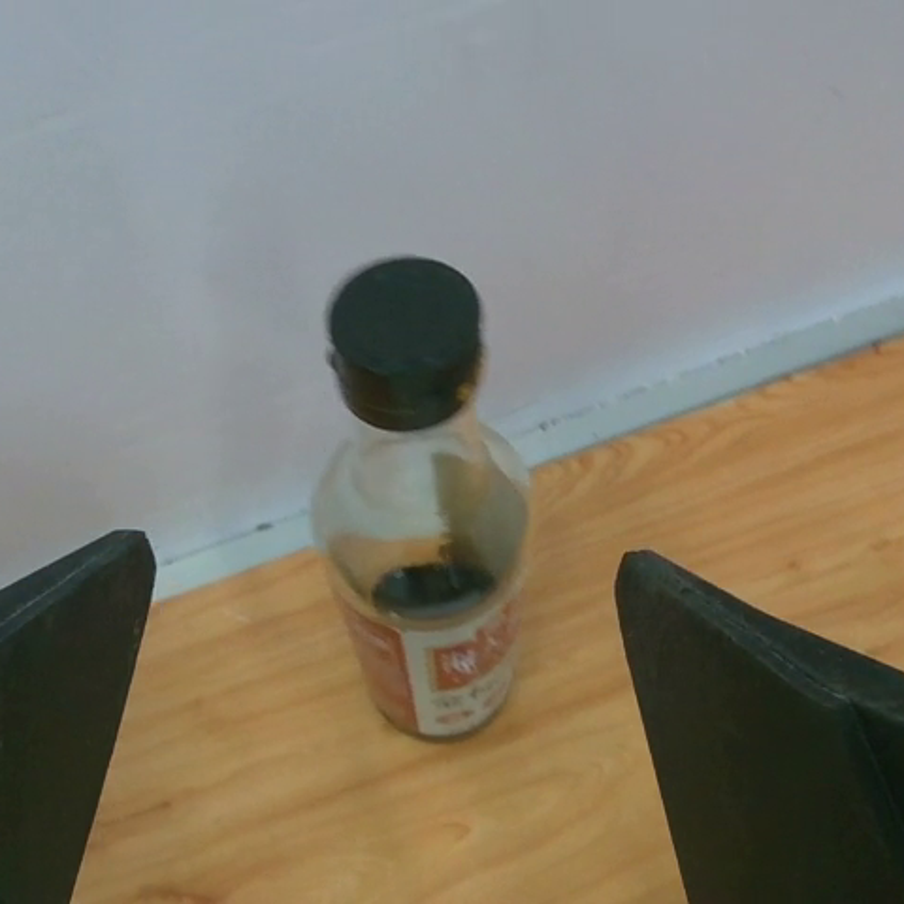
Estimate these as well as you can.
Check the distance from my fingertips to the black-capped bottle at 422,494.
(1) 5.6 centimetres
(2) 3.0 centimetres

(1)

